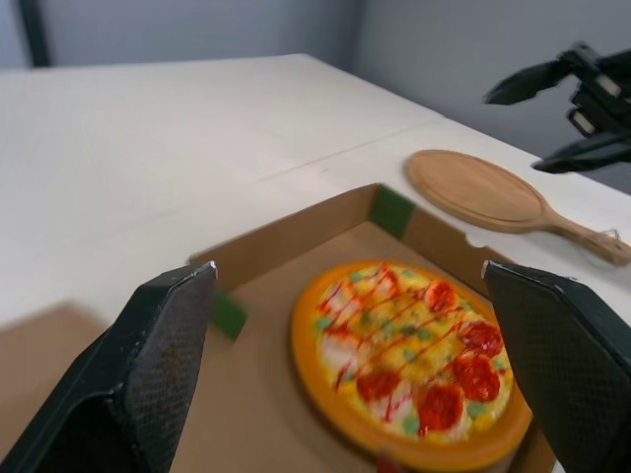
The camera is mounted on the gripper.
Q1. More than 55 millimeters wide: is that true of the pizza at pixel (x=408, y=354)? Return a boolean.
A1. True

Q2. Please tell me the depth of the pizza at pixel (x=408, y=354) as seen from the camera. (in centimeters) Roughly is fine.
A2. The pizza at pixel (x=408, y=354) sits about 25 centimeters away.

